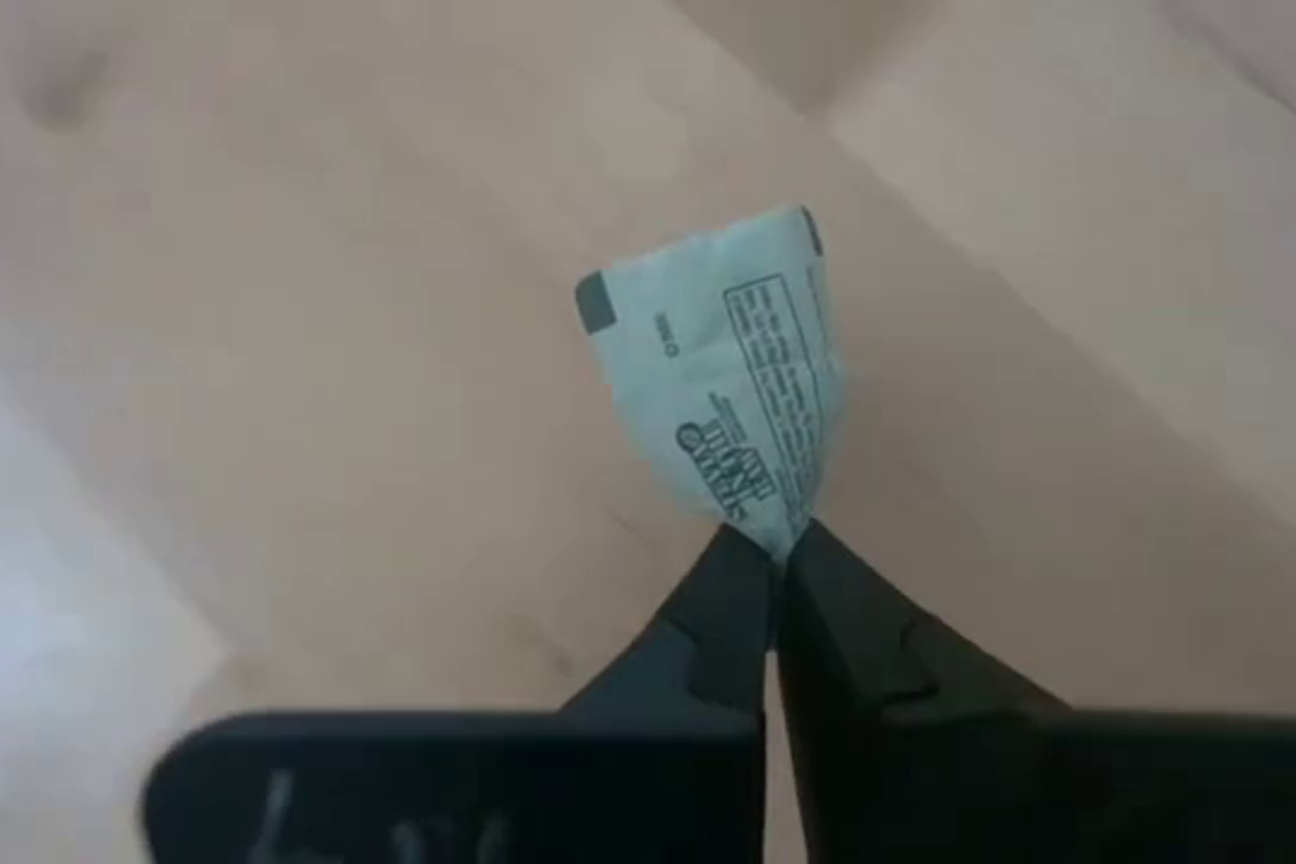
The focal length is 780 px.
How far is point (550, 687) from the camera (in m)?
0.141
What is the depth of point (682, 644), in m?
0.065
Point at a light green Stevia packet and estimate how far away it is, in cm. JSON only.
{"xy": [706, 310], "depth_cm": 9.0}
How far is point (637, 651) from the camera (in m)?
0.065
